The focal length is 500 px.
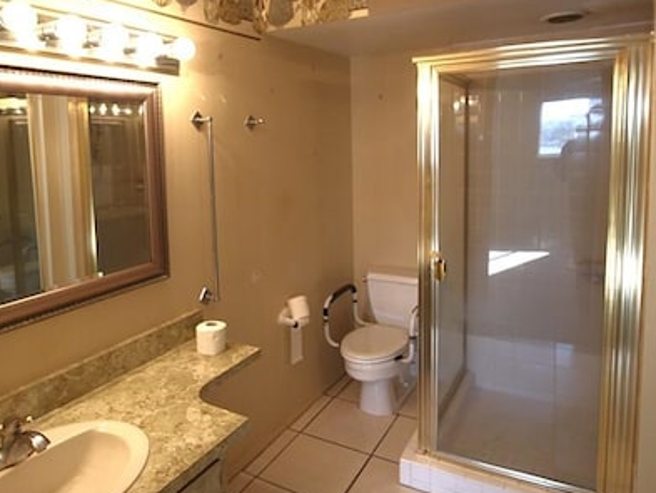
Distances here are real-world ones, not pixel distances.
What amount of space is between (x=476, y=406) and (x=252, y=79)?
2.17m

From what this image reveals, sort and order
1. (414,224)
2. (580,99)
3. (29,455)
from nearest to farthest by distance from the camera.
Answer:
(29,455) < (580,99) < (414,224)

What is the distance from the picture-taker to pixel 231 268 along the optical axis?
2.35 metres

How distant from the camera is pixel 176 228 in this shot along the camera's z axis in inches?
79.7

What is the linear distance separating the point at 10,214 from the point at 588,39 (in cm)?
213

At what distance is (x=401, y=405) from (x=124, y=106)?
242cm

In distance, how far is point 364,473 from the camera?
2.58 m

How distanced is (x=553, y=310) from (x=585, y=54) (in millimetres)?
1507

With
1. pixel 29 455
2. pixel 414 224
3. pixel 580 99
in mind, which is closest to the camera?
pixel 29 455

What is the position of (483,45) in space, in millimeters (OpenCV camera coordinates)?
(889, -1162, 2840)

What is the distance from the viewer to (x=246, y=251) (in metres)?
2.44

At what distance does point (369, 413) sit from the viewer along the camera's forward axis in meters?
3.10

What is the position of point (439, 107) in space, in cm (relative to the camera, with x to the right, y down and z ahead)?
(52, -66, 233)

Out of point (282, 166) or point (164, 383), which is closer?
point (164, 383)

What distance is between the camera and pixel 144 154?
71.7 inches

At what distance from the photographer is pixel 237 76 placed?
89.2 inches

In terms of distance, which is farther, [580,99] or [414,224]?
[414,224]

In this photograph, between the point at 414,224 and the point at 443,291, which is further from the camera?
the point at 414,224

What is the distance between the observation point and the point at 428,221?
236cm

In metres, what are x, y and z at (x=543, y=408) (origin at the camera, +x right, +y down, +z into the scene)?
(1.16, 0.87, 2.88)

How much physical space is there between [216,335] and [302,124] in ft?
4.57

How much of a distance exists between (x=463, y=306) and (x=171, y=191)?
5.95 feet

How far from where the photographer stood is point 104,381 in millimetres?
1711
